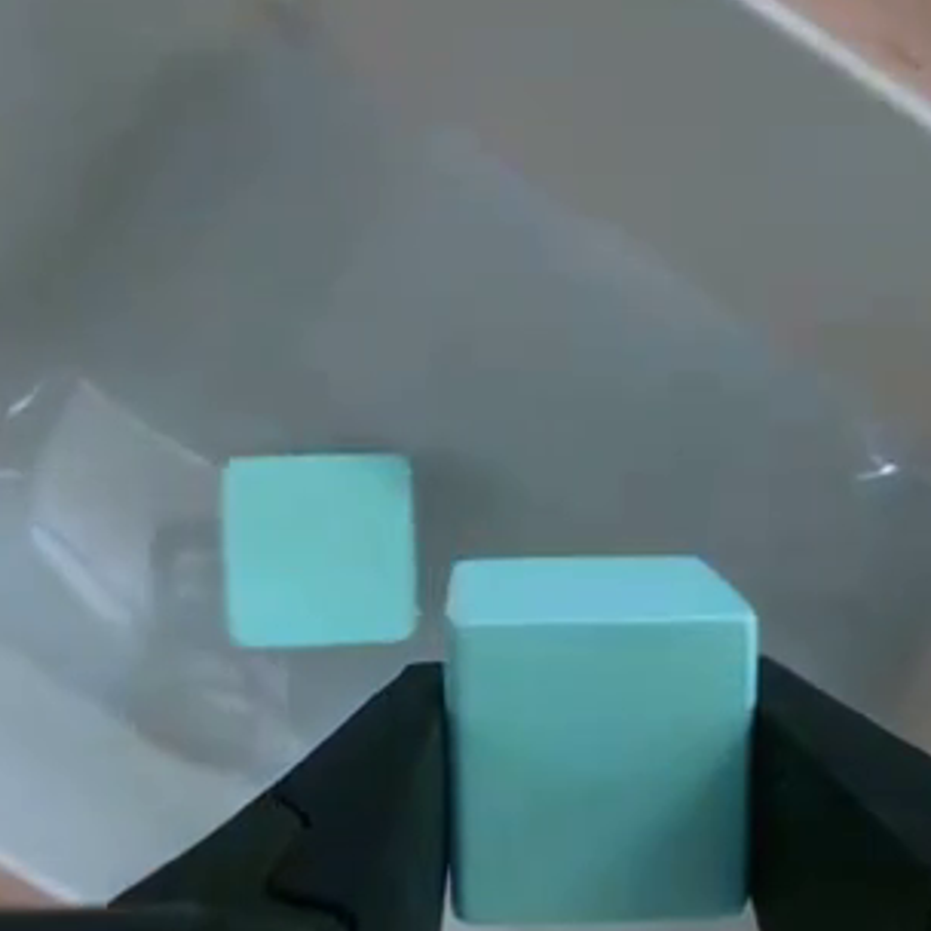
Suppose the light teal block at <601, 641> leans over sideways onto the small light teal cube at <323, 574>. Which side of the light teal block at <601, 641> should be propped, right or left, camera's view? Answer: left
Which side of the small light teal cube at <323, 574>, right or left in the camera view, faces away from the light teal block at <601, 641>? Answer: left
